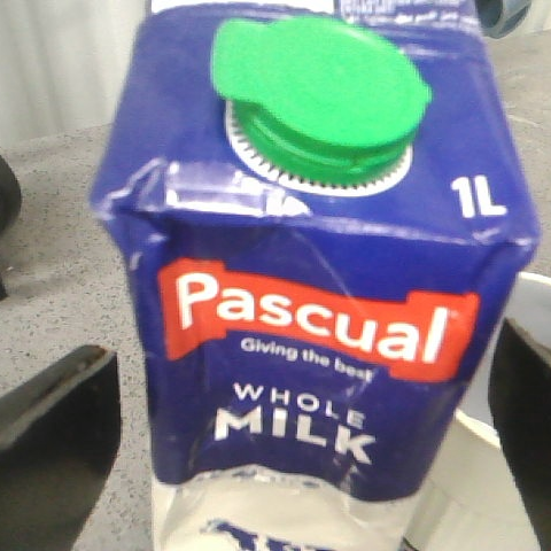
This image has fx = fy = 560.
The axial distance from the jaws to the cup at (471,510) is 5.4 centimetres.
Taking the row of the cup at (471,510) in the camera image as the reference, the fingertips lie above it.
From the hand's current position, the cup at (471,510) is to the right.
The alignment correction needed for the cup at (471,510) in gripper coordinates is 5.8 centimetres right and 7.9 centimetres down.
